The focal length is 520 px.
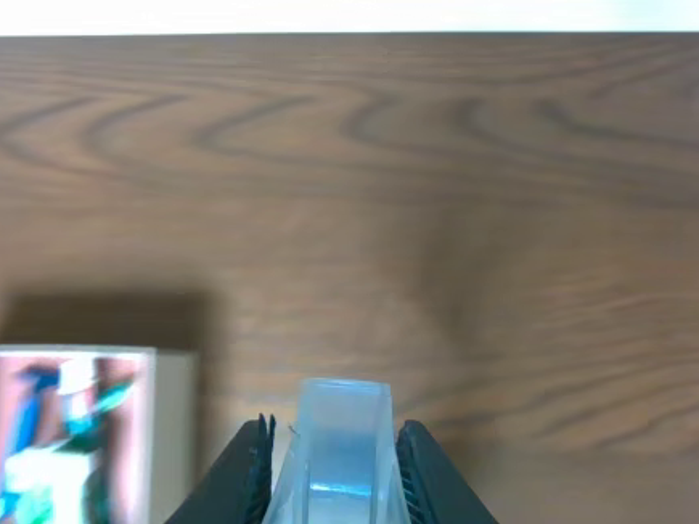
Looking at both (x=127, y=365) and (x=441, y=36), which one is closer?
(x=127, y=365)

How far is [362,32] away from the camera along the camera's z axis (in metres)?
0.473

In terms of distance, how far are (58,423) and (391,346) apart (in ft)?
0.923

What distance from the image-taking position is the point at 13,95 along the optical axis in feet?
1.584

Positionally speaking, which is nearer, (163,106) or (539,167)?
(539,167)

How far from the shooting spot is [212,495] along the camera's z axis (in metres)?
0.065

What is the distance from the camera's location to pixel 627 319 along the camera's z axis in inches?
16.26

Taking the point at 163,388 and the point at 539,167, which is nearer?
the point at 163,388

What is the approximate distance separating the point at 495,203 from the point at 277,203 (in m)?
0.184

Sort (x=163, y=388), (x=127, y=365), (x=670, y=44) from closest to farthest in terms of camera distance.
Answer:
(x=163, y=388) < (x=127, y=365) < (x=670, y=44)

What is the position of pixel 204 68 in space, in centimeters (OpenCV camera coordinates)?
(-13.3, -17.8, 47.6)

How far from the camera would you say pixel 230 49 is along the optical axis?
0.478 meters

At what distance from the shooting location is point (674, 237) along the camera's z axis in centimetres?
42.4

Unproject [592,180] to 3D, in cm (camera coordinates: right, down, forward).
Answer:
(20.0, -6.7, 43.7)

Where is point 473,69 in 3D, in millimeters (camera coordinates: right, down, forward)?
(108, -168, 461)

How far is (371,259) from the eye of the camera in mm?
434

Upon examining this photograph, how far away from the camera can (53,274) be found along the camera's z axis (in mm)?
448

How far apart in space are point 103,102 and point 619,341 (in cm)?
49.0

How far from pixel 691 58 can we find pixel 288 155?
1.162 ft

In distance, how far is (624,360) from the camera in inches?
16.03

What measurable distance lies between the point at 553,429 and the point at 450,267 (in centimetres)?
14.7

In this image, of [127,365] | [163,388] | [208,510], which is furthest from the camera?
[127,365]

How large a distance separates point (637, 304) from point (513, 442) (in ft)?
0.480
